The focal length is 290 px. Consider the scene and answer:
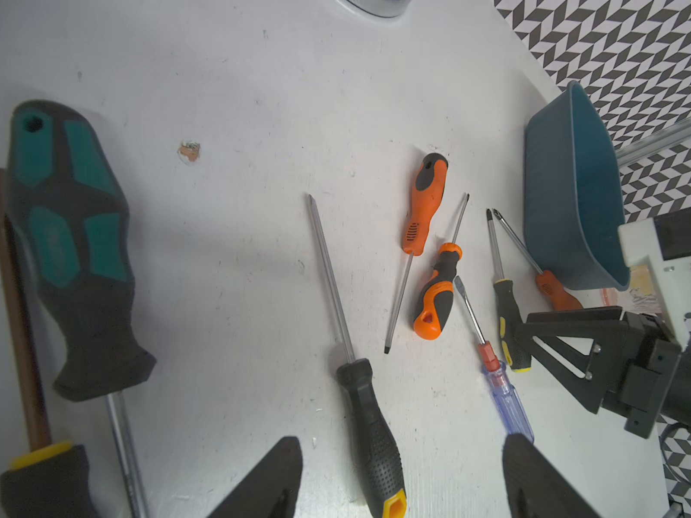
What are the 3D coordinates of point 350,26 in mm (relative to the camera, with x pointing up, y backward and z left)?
(184, -255, -7)

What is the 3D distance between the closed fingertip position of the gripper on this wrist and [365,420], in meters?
0.076

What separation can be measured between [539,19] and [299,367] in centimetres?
59.9

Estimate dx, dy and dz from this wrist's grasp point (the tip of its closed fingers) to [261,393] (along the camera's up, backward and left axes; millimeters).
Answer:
(-12, -63, 55)

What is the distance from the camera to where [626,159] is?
0.642 meters

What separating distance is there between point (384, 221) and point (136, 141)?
150 mm

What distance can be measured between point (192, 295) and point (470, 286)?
223 millimetres

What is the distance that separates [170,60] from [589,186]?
517 mm

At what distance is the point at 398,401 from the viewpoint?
196 mm

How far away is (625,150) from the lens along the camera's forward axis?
2.100 ft

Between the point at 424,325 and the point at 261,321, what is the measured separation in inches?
4.24

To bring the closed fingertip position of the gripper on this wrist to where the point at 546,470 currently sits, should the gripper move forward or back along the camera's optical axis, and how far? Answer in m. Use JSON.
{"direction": "back", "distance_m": 0.027}

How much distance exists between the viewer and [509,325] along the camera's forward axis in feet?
0.855

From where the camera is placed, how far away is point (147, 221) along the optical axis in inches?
5.91

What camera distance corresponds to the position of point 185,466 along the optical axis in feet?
0.439

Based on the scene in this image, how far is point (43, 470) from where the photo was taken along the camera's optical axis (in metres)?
0.109

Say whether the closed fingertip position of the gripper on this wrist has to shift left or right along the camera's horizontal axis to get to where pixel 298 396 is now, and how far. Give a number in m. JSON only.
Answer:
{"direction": "left", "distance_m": 0.038}

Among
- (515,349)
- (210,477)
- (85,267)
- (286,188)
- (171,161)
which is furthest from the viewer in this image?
(515,349)

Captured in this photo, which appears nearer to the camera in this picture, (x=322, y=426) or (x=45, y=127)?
(x=45, y=127)

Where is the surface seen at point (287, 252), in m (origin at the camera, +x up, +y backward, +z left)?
(0.003, -0.180, 0.033)

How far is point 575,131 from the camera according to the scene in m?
0.402

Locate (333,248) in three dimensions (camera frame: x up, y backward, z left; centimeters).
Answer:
(0.5, -19.6, 0.6)

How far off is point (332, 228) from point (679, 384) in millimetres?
261

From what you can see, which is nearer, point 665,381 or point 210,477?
point 210,477

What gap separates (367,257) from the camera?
0.686ft

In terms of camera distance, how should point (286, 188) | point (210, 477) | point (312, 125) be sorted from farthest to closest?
point (312, 125)
point (286, 188)
point (210, 477)
